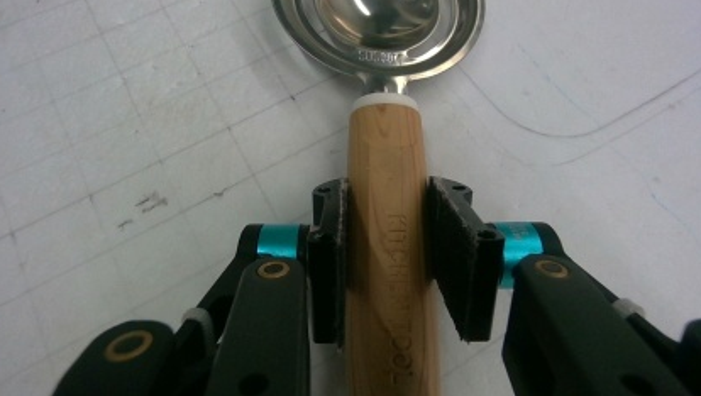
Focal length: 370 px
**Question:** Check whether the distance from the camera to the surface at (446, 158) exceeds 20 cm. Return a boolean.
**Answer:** false

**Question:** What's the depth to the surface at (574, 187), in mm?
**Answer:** ~114 mm

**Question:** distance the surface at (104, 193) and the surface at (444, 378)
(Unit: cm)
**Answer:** ~11.3 cm

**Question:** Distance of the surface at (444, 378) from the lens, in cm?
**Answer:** ~9.7 cm

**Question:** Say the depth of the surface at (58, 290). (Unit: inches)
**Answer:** ~4.1 in

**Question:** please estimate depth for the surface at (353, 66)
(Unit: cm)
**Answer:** ~10.7 cm

